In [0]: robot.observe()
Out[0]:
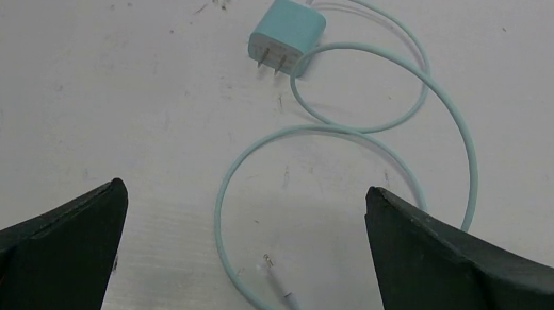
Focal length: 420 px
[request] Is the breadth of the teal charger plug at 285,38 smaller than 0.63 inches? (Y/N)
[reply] N.
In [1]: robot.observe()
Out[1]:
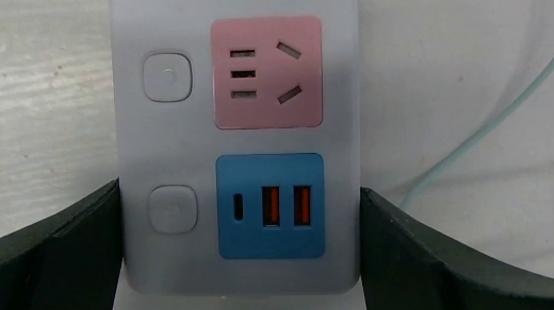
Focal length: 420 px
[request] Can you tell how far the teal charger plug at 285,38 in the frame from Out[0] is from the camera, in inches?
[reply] That's 10.9 inches.
